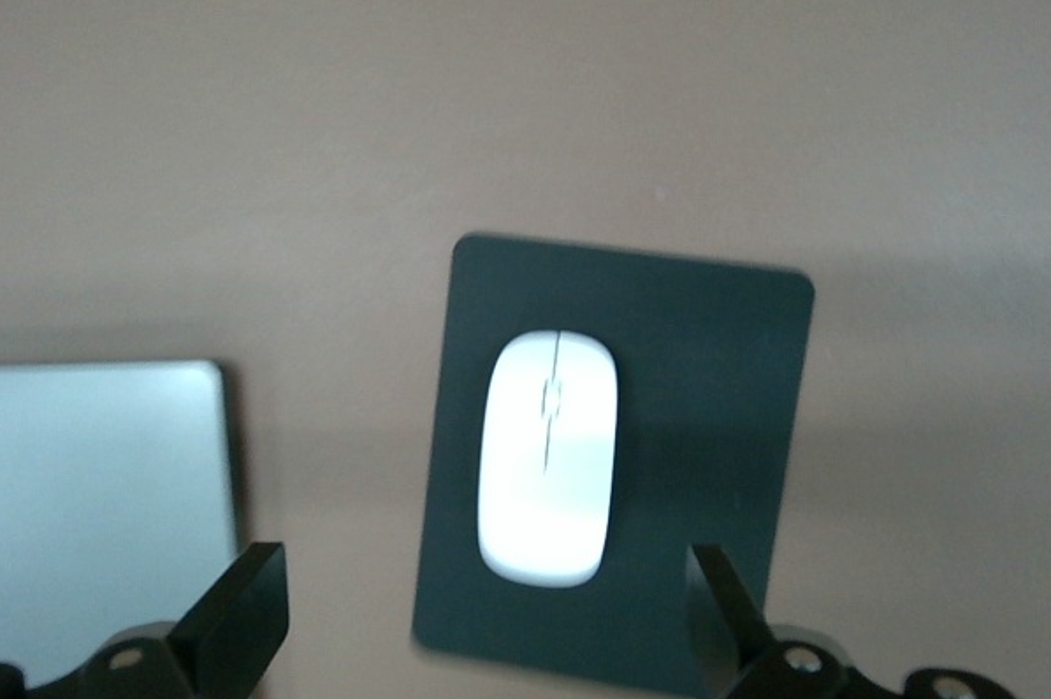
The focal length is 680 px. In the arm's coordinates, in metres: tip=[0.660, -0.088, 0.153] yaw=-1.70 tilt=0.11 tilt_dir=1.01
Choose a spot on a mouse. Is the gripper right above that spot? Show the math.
Mouse: at (545, 475)
Going straight down, the gripper lands at: (537, 453)
Gap right in the picture ≈ 0.003 m
Gap up in the picture ≈ -0.010 m
Picture right, in the arm's axes = (cos(yaw), sin(yaw)) = (cos(-1.70), sin(-1.70)) = (-0.129, -0.992)
Picture up, in the arm's axes = (-sin(yaw), cos(yaw)) = (0.992, -0.129)
Move = gap right × picture right + gap up × picture up = 0.003 × (-0.129, -0.992) + (-0.010) × (0.992, -0.129) = (-0.010, -0.002) m
Goal = tip + move = (0.660, -0.088) + (-0.010, -0.002) = (0.650, -0.090) m
Distance to move = √((-0.010)² + (-0.002)²) = 0.010 m
Lined up (within 0.02 m)? 0.010 < 0.02, so yes
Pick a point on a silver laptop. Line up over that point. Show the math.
Silver laptop: at (99, 513)
Going straight down, the gripper lands at: (537, 453)
Gap right in the picture ≈ -0.221 m
Gap up in the picture ≈ -0.036 m
Picture right, in the arm's axes = (cos(yaw), sin(yaw)) = (cos(-1.70), sin(-1.70)) = (-0.129, -0.992)
Picture up, in the arm's axes = (-sin(yaw), cos(yaw)) = (0.992, -0.129)
Move = gap right × picture right + gap up × picture up = -0.221 × (-0.129, -0.992) + (-0.036) × (0.992, -0.129) = (-0.007, 0.224) m
Goal = tip + move = (0.660, -0.088) + (-0.007, 0.224) = (0.653, 0.136) m
Distance to move = √((-0.007)² + 0.224²) = 0.224 m
Lined up before moving (within 0.02 m)? 0.224 ≥ 0.02, so no
